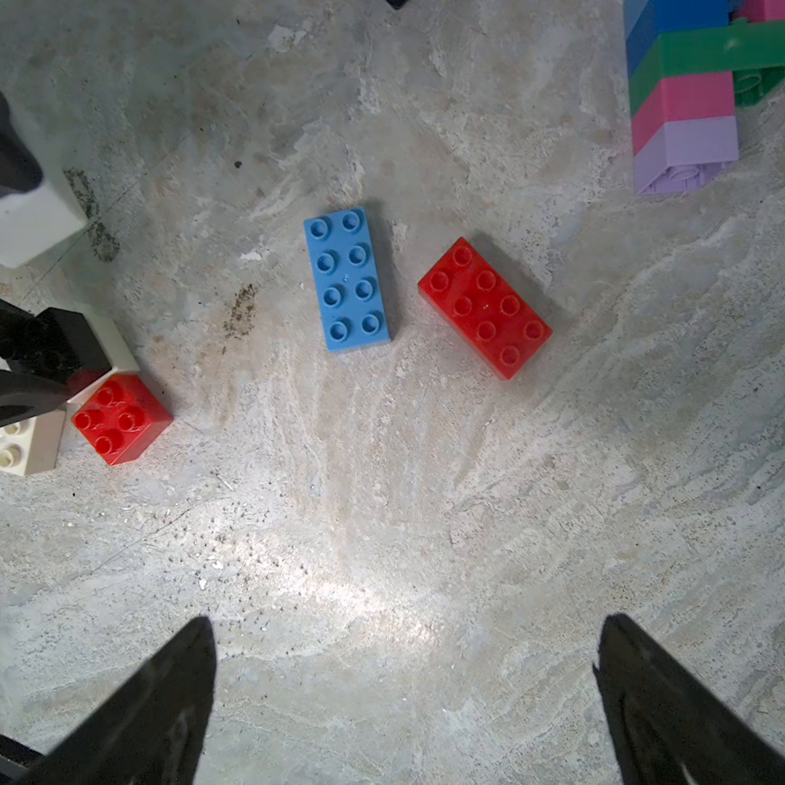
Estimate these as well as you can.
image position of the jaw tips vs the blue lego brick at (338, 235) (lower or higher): Lower
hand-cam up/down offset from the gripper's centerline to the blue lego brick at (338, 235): Up by 5.3 cm
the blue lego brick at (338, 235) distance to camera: 21.9 cm
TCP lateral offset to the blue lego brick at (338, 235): Left by 3.3 cm
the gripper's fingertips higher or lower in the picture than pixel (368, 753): Higher
